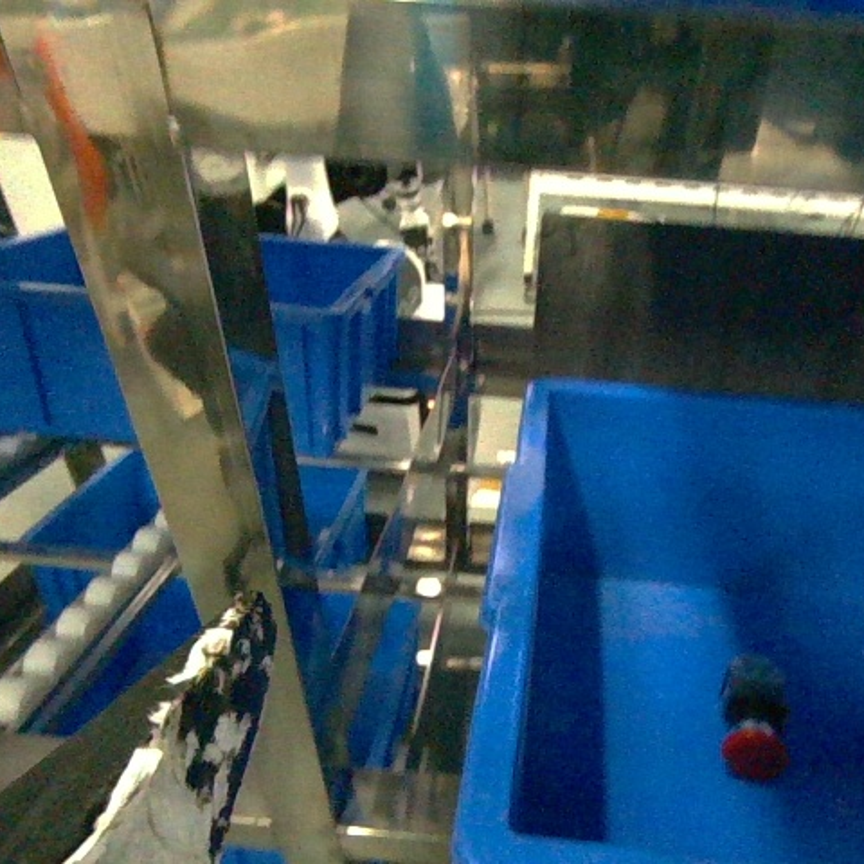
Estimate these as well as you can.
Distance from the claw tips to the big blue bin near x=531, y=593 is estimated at 23 cm.
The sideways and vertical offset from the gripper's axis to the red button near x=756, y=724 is 13 cm right and 29 cm down.
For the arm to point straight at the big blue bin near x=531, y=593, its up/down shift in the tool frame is 15 cm down.
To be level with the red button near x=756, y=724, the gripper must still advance 21 cm.
